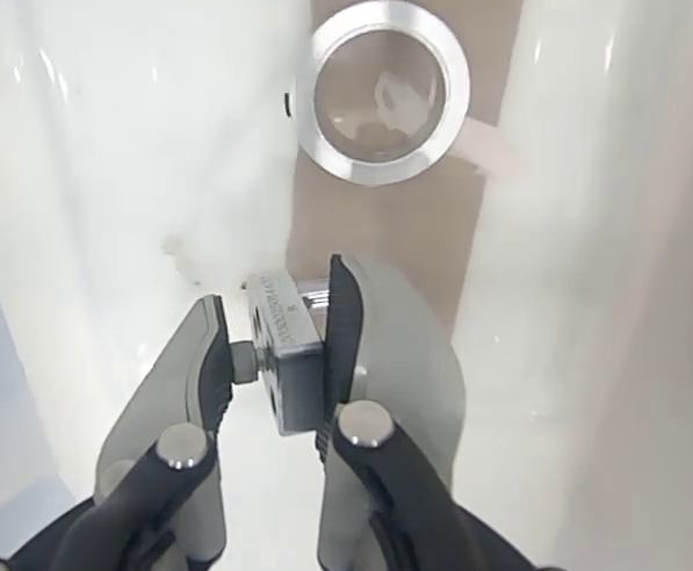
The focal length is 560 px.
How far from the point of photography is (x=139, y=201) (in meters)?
0.183

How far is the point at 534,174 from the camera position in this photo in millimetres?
181

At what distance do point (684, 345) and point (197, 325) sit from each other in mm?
150

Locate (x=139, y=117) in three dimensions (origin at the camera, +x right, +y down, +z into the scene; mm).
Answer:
(-63, -54, 171)

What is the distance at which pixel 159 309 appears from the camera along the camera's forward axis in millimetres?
202

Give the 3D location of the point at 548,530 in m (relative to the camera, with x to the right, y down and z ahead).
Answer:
(0.089, 0.106, 0.251)

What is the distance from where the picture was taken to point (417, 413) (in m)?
0.099

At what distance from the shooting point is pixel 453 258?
0.193 meters

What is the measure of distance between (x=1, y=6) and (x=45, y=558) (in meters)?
0.158

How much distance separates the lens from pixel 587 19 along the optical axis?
0.162 metres

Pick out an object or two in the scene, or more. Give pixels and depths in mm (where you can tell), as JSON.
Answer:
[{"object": "metal ring", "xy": [391, 95]}, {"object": "small silver metal block", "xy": [293, 370], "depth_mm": 117}]

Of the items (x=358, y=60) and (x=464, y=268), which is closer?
(x=358, y=60)

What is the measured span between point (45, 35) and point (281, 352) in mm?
127

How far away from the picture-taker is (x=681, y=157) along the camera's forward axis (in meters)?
0.178

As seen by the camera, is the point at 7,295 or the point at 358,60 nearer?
the point at 358,60

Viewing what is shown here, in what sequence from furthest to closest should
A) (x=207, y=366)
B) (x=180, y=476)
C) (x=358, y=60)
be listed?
1. (x=358, y=60)
2. (x=207, y=366)
3. (x=180, y=476)

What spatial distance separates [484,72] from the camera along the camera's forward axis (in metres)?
0.167

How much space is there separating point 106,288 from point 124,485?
136 mm
